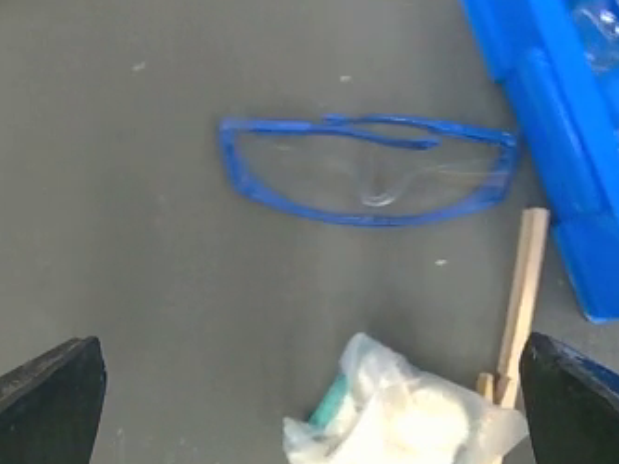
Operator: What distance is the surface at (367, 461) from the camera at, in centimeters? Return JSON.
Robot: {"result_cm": 31.4}
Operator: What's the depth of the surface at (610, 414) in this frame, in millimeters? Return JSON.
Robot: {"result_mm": 103}
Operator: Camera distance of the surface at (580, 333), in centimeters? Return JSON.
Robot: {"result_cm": 37.3}
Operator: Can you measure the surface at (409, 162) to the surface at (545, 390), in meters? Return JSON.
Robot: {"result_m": 0.253}
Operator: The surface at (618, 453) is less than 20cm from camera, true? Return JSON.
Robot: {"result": true}
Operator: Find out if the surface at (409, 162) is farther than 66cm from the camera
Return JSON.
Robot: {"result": false}
